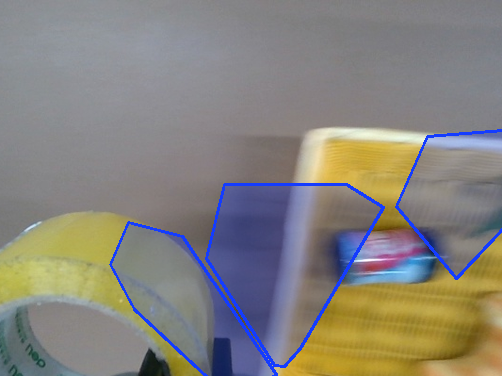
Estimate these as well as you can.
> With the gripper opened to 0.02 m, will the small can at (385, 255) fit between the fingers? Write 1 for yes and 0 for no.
0
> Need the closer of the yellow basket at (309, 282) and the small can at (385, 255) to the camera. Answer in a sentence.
Measured from the camera, the closer of the yellow basket at (309, 282) and the small can at (385, 255) is the small can.
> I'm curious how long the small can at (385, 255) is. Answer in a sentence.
From one end to the other, the small can at (385, 255) is roughly 0.079 m.
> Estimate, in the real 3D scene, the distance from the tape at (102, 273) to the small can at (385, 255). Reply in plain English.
Straight-line distance, the tape at (102, 273) to the small can at (385, 255): 0.253 m.
